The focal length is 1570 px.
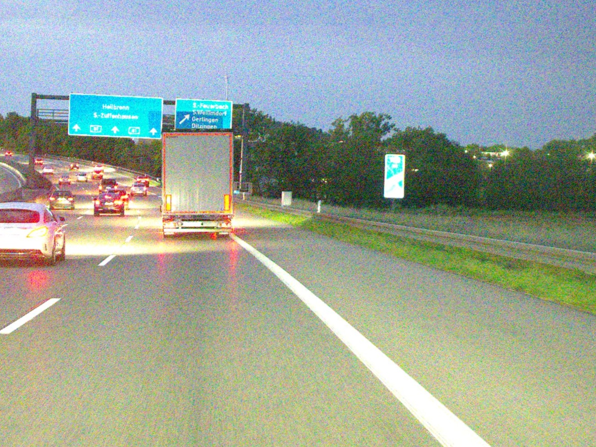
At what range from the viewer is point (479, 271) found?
31.8m

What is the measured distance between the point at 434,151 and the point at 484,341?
38.3m

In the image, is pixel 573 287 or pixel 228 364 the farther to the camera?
pixel 573 287

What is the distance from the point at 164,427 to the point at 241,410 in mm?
949

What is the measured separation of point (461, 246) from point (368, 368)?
25.2 metres

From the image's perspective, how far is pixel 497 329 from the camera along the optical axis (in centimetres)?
1860

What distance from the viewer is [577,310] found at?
2216 cm

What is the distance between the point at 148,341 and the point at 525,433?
719 centimetres

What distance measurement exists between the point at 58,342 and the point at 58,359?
1.78 m

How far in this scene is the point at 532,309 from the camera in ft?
73.5

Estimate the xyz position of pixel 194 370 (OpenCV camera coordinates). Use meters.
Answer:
(-0.92, 1.31, 14.02)

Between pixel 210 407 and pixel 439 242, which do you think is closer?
pixel 210 407

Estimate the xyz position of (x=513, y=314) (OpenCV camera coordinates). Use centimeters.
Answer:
(291, 122, 2127)

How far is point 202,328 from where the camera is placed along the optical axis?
18.4 meters

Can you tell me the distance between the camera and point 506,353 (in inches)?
625

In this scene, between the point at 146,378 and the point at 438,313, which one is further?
the point at 438,313

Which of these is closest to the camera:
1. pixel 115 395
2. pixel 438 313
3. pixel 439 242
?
pixel 115 395

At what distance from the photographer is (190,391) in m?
12.6

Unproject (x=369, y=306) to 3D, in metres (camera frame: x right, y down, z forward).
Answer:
(1.03, 1.19, 22.56)

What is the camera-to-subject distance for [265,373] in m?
13.9

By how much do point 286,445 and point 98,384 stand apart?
137 inches

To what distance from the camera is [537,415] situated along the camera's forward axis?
1133 centimetres

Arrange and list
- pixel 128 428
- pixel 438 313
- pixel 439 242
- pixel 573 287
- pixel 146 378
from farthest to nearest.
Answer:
pixel 439 242 > pixel 573 287 > pixel 438 313 > pixel 146 378 > pixel 128 428
